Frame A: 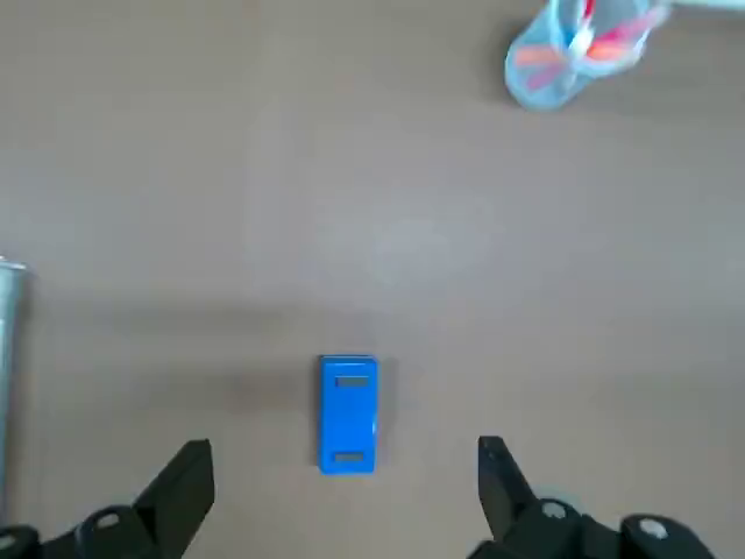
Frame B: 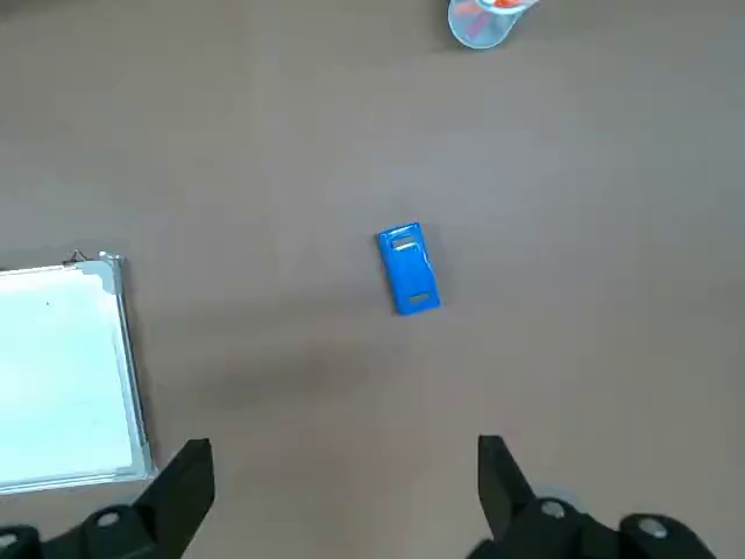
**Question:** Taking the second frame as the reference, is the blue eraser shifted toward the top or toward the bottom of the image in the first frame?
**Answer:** toward the bottom

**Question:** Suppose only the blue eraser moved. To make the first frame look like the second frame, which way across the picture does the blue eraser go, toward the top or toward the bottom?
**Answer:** toward the top

